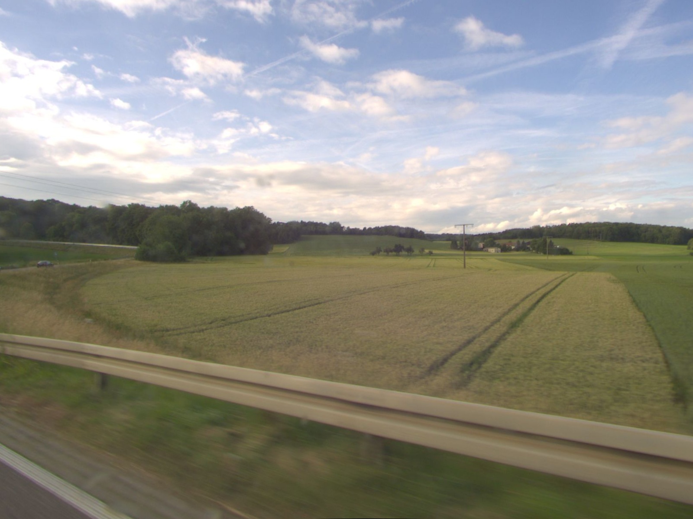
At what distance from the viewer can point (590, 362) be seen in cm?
2208

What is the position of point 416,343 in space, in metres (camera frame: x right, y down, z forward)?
(4.68, 5.38, 28.18)

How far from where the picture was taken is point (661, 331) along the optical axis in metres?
29.3

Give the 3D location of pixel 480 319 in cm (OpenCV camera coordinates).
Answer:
(1186, 507, 3679)

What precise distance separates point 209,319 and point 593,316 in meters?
33.0

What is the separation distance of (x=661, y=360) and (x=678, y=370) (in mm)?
2664

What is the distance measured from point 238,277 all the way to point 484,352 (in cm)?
6167

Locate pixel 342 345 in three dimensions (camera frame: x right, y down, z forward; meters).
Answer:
(-0.21, 5.39, 27.61)

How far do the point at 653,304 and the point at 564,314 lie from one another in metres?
12.5

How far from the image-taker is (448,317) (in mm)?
38153

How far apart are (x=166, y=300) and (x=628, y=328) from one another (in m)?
45.8

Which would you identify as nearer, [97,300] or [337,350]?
[337,350]

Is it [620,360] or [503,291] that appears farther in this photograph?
[503,291]

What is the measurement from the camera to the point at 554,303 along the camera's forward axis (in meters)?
44.3

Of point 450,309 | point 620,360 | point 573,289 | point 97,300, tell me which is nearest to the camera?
point 620,360

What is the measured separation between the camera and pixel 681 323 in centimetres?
3170

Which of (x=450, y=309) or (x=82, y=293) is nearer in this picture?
(x=450, y=309)

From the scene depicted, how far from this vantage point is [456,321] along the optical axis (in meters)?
36.2

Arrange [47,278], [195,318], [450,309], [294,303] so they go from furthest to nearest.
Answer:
[47,278], [294,303], [450,309], [195,318]

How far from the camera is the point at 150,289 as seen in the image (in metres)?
60.4

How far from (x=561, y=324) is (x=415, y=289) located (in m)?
27.3

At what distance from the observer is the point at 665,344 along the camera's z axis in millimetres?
25659

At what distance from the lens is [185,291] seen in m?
57.7
